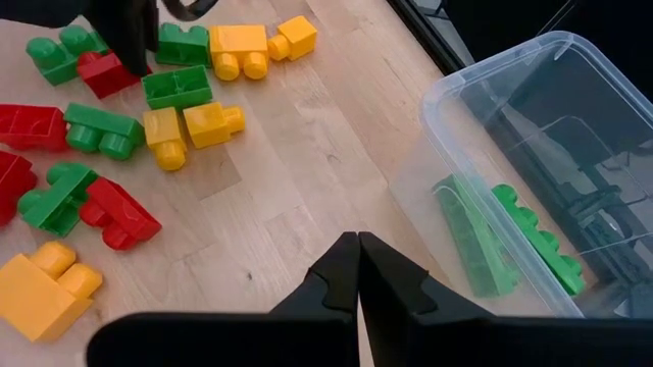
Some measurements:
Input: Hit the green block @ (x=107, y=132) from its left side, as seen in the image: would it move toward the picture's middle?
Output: yes
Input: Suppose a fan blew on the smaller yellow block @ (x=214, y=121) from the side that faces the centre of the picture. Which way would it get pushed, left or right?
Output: left
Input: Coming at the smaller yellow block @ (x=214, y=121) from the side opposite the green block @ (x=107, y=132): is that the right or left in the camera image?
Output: right
